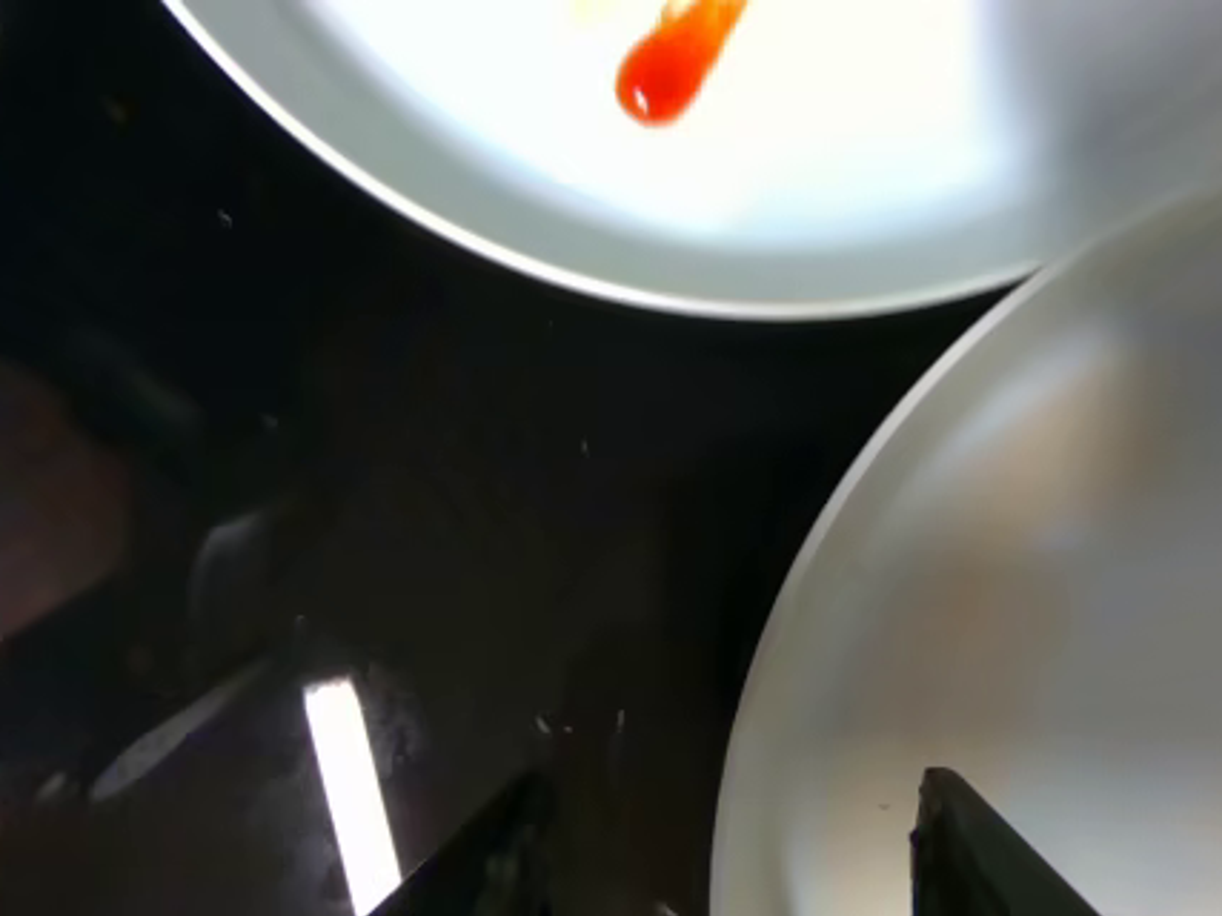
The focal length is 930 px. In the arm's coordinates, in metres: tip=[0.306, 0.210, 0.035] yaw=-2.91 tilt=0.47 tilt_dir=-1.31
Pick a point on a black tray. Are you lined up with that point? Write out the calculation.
Black tray: pixel (250, 571)
Going straight down, the gripper lands at: (731, 763)
Error right in the picture ≈ -0.072 m
Error up in the picture ≈ 0.027 m
Picture right, in the arm's axes = (cos(yaw), sin(yaw)) = (cos(-2.91), sin(-2.91)) = (-0.973, -0.230)
Picture up, in the arm's axes = (-sin(yaw), cos(yaw)) = (0.230, -0.973)
Move = error right × picture right + error up × picture up = -0.072 × (-0.973, -0.230) + 0.027 × (0.230, -0.973) = (0.076, -0.010) m
Goal = tip + move = (0.306, 0.210) + (0.076, -0.010) = (0.382, 0.200) m
Distance to move = √(0.076² + (-0.010)²) = 0.077 m
Lined up (within 0.02 m)? 0.077 ≥ 0.02, so no
